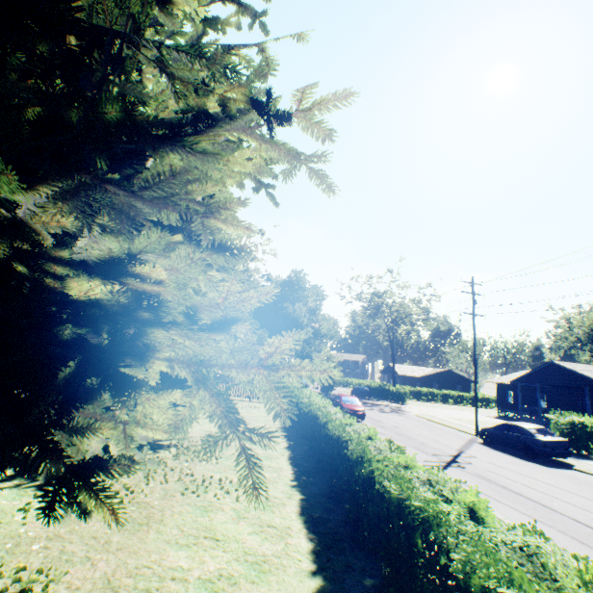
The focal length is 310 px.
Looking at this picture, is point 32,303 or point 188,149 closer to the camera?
point 32,303

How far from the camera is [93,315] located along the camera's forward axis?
2978mm

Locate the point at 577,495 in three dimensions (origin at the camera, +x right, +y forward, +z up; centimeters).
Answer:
(1004, 1123, -713)

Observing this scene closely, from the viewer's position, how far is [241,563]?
17.4ft

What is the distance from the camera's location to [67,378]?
3.08m

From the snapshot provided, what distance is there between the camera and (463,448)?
1755 centimetres

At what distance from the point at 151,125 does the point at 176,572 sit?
6352 millimetres

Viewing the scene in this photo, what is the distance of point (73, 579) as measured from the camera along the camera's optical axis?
4504 millimetres

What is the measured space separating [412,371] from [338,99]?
230 ft

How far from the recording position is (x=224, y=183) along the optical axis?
6037mm

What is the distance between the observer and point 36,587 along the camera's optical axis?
14.0 ft

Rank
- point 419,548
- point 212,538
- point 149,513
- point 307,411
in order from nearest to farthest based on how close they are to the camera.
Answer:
1. point 419,548
2. point 212,538
3. point 149,513
4. point 307,411

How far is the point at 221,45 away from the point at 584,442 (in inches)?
1079

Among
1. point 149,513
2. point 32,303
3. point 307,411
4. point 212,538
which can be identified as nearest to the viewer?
point 32,303

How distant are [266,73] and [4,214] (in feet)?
9.35

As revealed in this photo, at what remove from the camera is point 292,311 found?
67139 millimetres

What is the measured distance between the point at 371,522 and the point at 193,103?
24.3ft

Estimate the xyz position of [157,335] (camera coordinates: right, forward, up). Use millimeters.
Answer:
(-1426, 3129, -398)

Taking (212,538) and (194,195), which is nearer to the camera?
(194,195)

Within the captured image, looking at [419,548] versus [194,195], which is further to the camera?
[419,548]

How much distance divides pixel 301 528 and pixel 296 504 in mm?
1182

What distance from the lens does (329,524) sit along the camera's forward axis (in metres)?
7.04

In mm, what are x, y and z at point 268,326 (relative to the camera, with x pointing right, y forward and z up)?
(-6416, 68398, -6732)
